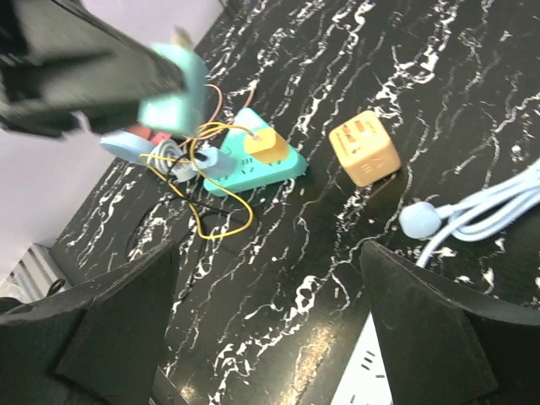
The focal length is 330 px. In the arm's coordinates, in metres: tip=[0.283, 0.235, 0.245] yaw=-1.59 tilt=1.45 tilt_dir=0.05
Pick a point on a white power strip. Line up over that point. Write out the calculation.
White power strip: pixel (363, 386)
Going straight down, the gripper lands at: (379, 336)
Offset right in the image ≈ -0.016 m
Offset up in the image ≈ -0.043 m
Image right, in the arm's axes = (cos(yaw), sin(yaw)) = (cos(-1.59), sin(-1.59)) = (-0.019, -1.000)
Image up, in the arm's axes = (-sin(yaw), cos(yaw)) = (1.000, -0.019)
Move = offset right × image right + offset up × image up = -0.016 × (-0.019, -1.000) + (-0.043) × (1.000, -0.019) = (-0.043, 0.017) m
Goal = tip + move = (0.283, 0.235) + (-0.043, 0.017) = (0.240, 0.252) m
Distance to move = √((-0.043)² + 0.017²) = 0.046 m
Lined up already (within 0.02 m)? 0.046 ≥ 0.02, so no
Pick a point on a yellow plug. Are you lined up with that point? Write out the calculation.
Yellow plug: pixel (368, 156)
Going straight down, the gripper lands at: (379, 336)
Offset right in the image ≈ 0.031 m, ignoring height (the point only appears left of the landing spot because of the viewpoint)
Offset up in the image ≈ 0.168 m
Image right, in the arm's axes = (cos(yaw), sin(yaw)) = (cos(-1.59), sin(-1.59)) = (-0.019, -1.000)
Image up, in the arm's axes = (-sin(yaw), cos(yaw)) = (1.000, -0.019)
Move = offset right × image right + offset up × image up = 0.031 × (-0.019, -1.000) + 0.168 × (1.000, -0.019) = (0.167, -0.034) m
Goal = tip + move = (0.283, 0.235) + (0.167, -0.034) = (0.450, 0.201) m
Distance to move = √(0.167² + (-0.034)²) = 0.170 m
Lined up (within 0.02 m)? 0.170 ≥ 0.02, so no
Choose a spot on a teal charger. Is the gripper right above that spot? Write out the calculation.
Teal charger: pixel (175, 113)
Going straight down, the gripper lands at: (379, 336)
Offset right in the image ≈ -0.035 m
Offset up in the image ≈ 0.069 m
Image right, in the arm's axes = (cos(yaw), sin(yaw)) = (cos(-1.59), sin(-1.59)) = (-0.019, -1.000)
Image up, in the arm's axes = (-sin(yaw), cos(yaw)) = (1.000, -0.019)
Move = offset right × image right + offset up × image up = -0.035 × (-0.019, -1.000) + 0.069 × (1.000, -0.019) = (0.070, 0.034) m
Goal = tip + move = (0.283, 0.235) + (0.070, 0.034) = (0.353, 0.269) m
Distance to move = √(0.070² + 0.034²) = 0.078 m
Lined up (within 0.02 m)? 0.078 ≥ 0.02, so no
